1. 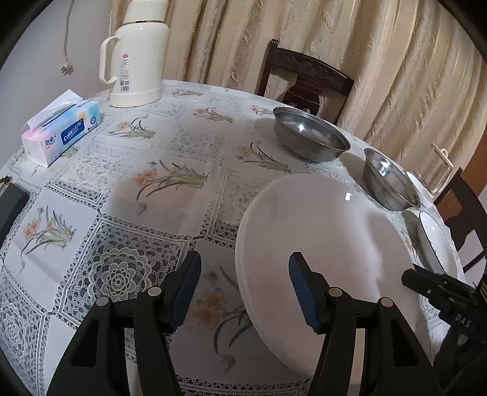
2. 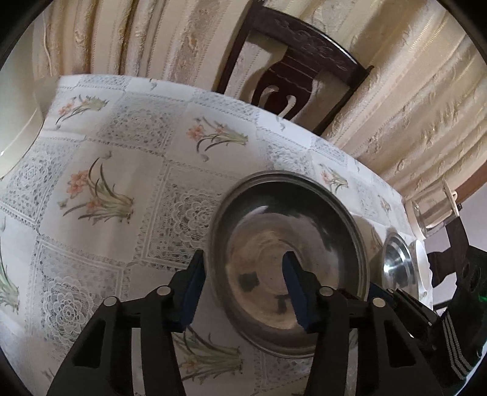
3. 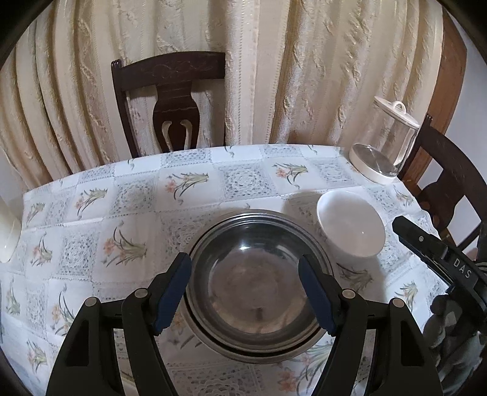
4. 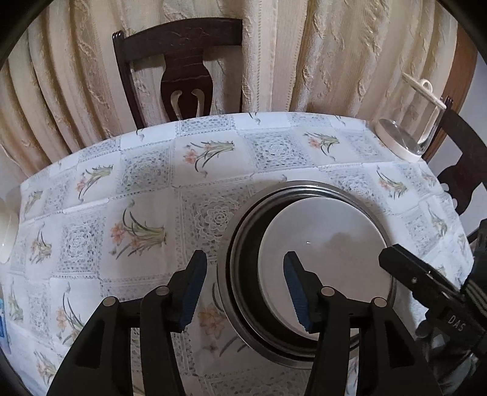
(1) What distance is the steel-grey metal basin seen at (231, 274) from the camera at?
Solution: 0.128 metres
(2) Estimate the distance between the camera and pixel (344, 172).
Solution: 0.266 metres
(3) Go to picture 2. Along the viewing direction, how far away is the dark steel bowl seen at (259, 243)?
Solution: 0.161 metres
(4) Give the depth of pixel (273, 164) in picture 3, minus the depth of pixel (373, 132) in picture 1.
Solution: -0.306 metres
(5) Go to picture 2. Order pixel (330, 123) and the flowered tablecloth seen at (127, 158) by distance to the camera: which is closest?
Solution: the flowered tablecloth seen at (127, 158)
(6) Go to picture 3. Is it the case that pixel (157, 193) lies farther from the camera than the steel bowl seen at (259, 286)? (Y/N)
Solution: Y
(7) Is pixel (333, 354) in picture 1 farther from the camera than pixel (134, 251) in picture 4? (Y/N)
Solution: N
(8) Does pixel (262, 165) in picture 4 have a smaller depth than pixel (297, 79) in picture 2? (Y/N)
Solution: Y
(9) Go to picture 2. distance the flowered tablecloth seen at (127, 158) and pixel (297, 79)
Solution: 0.501 metres
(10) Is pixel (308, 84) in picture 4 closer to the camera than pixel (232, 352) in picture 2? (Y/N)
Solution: N
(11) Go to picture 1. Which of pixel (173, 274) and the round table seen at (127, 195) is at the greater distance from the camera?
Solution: the round table seen at (127, 195)
